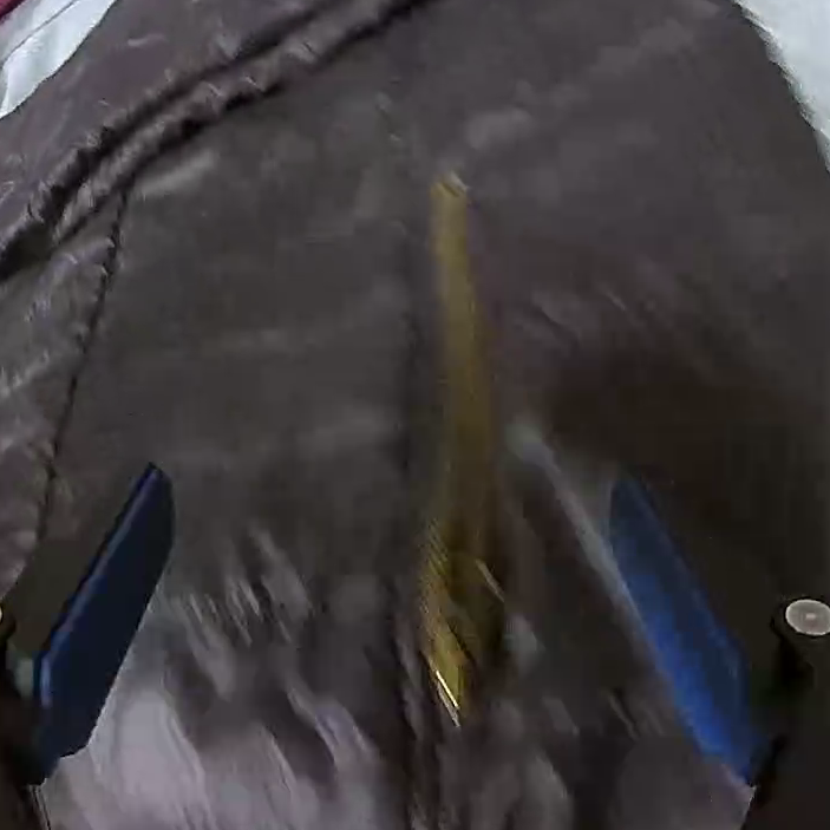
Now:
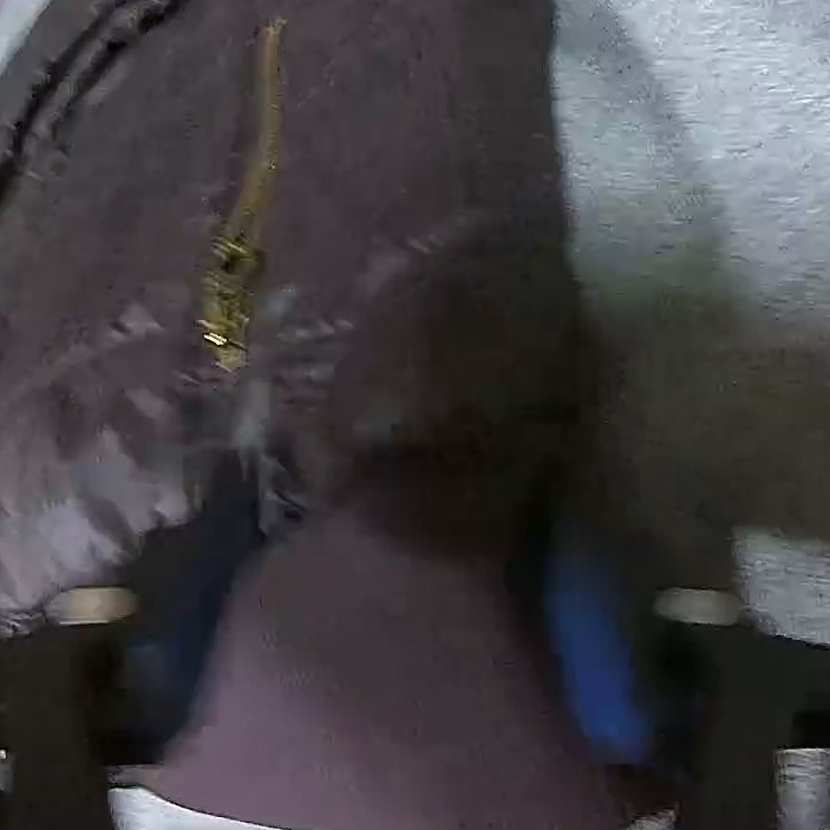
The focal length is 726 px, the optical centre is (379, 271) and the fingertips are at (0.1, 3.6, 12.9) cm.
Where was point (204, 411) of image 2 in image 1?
[420, 771]
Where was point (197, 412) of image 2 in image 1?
[411, 771]
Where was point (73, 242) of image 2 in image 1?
[144, 387]
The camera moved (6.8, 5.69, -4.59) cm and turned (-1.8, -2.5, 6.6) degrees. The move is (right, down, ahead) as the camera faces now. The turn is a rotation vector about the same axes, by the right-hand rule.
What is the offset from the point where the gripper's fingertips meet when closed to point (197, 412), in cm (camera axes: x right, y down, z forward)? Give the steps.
In image 1: (411, 771)
Lens distortion: too large to triangulate
Depth by eye ≈ 17.3 cm
Right of the camera ≈ -4.5 cm
Down from the camera ≈ 3.5 cm
From the fingertips = (right, down, depth) - fingertips = (-4.5, 3.5, 17.3) - (0.1, 3.6, 12.9) = (-4.6, -0.1, 4.4) cm
Would closing now pinch that exact spot? no
